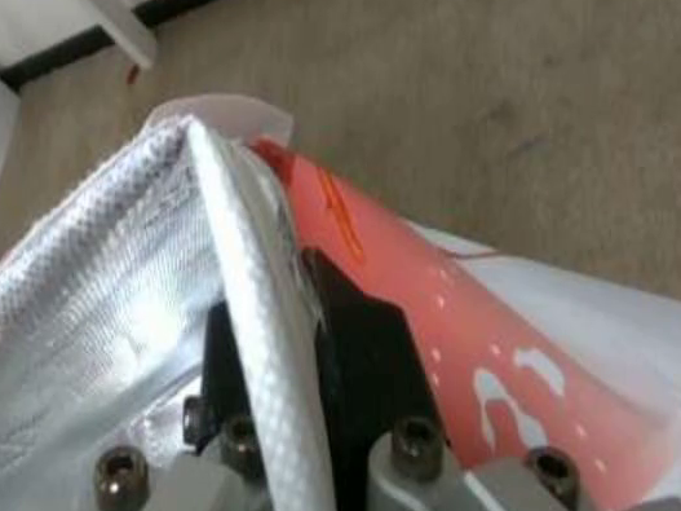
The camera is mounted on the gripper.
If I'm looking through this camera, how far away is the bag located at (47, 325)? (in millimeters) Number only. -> 123
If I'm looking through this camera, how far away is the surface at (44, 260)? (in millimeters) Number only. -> 113
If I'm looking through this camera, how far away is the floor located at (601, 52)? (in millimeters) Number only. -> 813
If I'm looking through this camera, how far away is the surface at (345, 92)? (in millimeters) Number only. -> 972
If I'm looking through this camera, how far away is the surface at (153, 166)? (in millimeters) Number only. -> 113
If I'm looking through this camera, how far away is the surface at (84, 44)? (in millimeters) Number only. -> 1324
